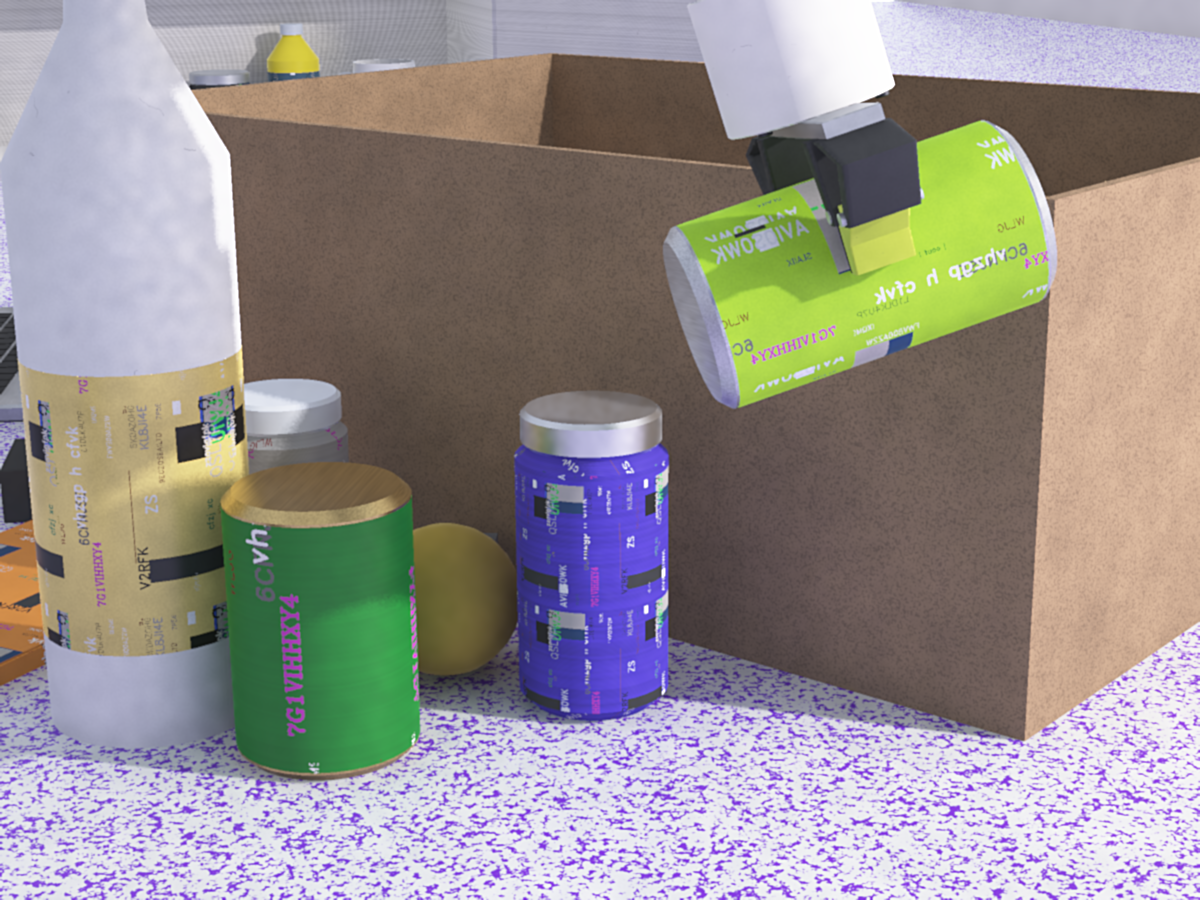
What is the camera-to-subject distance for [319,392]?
932 mm

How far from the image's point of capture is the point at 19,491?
3.503ft

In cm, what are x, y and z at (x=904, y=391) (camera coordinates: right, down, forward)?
(12.3, -2.4, 78.9)

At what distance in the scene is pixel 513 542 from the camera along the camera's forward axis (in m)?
0.953

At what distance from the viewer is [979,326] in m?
0.760

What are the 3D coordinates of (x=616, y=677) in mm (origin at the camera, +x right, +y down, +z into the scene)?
(7, 94, 801)

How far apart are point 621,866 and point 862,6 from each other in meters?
0.308

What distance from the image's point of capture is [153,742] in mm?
789

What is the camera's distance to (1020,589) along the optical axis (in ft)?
2.539

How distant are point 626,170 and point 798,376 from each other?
22.7 cm

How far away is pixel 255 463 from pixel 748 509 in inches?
9.24

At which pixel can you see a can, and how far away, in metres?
[322, 618], 0.737 metres

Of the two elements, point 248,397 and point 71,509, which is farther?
point 248,397

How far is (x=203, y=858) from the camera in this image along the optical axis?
0.699 m

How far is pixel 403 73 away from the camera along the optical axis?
1.276m

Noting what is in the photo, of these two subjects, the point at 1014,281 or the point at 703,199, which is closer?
the point at 1014,281

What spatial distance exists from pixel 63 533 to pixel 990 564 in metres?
0.369

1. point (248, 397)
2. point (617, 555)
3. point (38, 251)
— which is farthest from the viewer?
point (248, 397)
